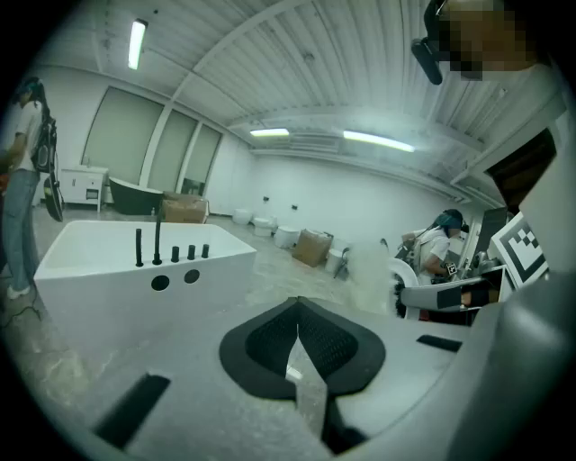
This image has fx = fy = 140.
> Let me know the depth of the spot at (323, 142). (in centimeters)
290.2 centimeters
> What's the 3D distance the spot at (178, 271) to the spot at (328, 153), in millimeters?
3645 millimeters
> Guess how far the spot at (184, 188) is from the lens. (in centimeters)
319.7 centimeters
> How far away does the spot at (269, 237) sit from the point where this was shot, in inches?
155.7 inches
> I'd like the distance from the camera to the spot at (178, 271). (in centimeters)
64.4 centimeters
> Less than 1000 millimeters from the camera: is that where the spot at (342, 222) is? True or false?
false
